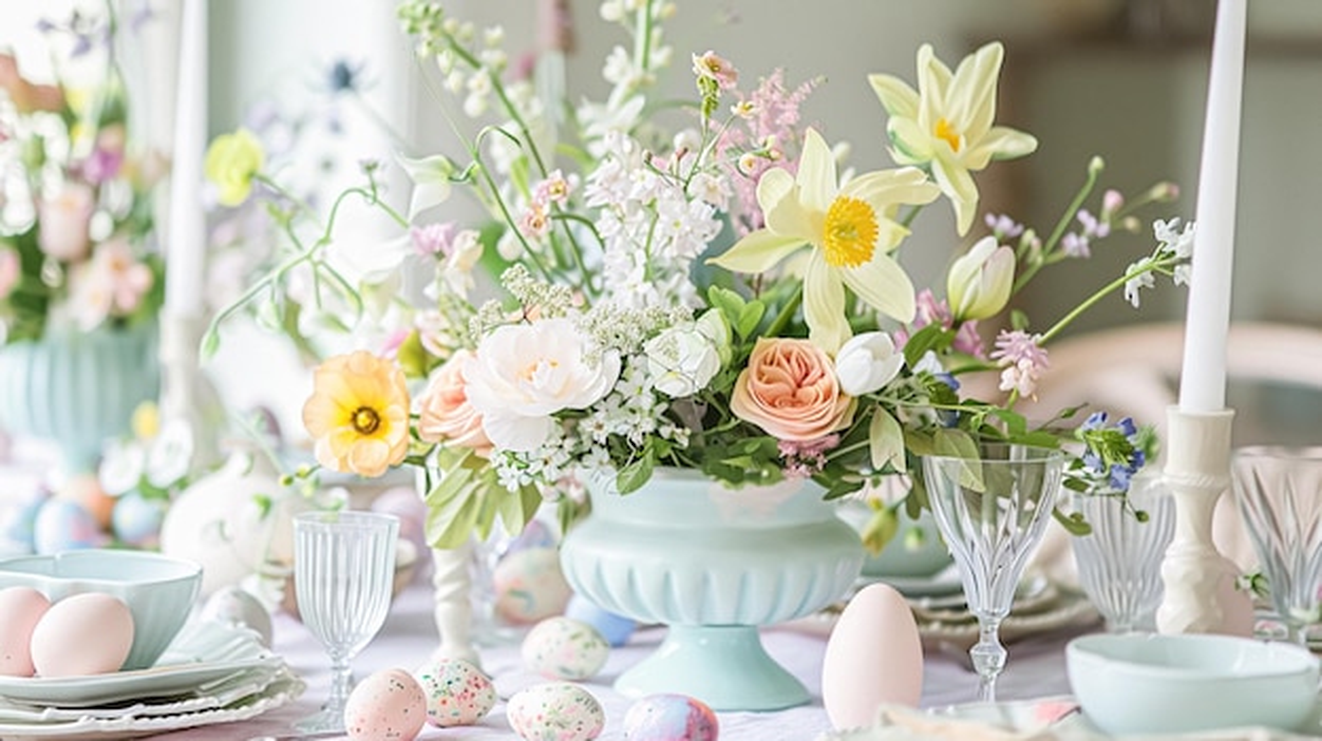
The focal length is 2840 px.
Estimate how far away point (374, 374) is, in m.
1.887
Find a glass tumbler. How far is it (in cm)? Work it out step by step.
Location: (1124, 549)
Edge pixels: (1116, 632), (1137, 476)
Apparent size = sqrt((1137 - 1116)**2 + (632 - 476)**2) = 157 px
Real size ~ 10.8 cm
Distance from the camera = focal length * real size / apparent size = 2840 * 10.8 / 157 = 195.4 cm
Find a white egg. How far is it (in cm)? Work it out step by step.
Location: (873, 657)
Edge pixels: (852, 727), (892, 587)
Apparent size = sqrt((892 - 852)**2 + (727 - 587)**2) = 146 px
Real size ~ 9.0 cm
Distance from the camera = focal length * real size / apparent size = 2840 * 9.0 / 146 = 175.1 cm
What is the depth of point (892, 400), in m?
1.829
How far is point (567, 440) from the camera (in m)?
1.818
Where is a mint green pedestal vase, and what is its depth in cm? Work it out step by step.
Location: (712, 579)
Edge pixels: (562, 564), (845, 592)
Apparent size = sqrt((845 - 562)**2 + (592 - 564)**2) = 284 px
Real size ~ 19.0 cm
Distance from the camera = focal length * real size / apparent size = 2840 * 19.0 / 284 = 190.0 cm
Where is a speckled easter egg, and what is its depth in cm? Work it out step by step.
Location: (564, 649)
Edge pixels: (522, 647), (609, 653)
Apparent size = sqrt((609 - 522)**2 + (653 - 647)**2) = 87 px
Real size ~ 6.0 cm
Distance from the camera = focal length * real size / apparent size = 2840 * 6.0 / 87 = 195.9 cm
